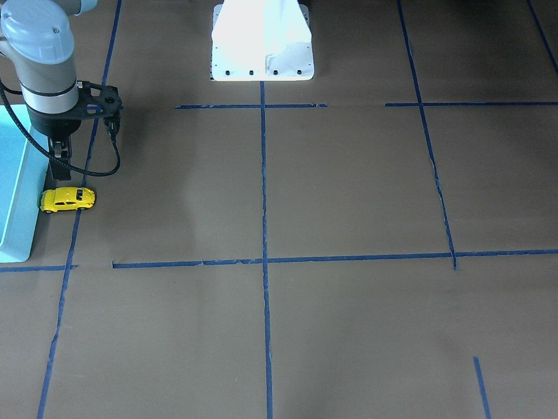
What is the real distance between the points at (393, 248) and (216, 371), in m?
0.431
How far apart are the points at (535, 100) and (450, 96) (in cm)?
22.3
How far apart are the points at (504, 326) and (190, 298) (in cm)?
62.7
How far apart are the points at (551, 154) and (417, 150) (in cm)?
32.8
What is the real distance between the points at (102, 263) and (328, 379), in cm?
50.5
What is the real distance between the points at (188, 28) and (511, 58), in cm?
88.3
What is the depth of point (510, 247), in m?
0.873
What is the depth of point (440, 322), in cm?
80.1
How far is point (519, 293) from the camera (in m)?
0.826
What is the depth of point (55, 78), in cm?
55.4
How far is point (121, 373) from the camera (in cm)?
73.7
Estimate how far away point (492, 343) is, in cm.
78.2
